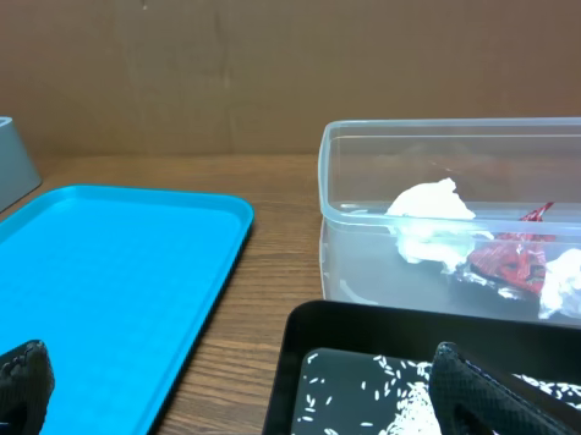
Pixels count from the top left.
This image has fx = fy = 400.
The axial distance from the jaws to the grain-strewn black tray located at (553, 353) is 0.126m.
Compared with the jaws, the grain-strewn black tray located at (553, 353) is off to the right.
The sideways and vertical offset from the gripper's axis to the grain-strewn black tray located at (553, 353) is 0.204m to the right and 0.116m down.
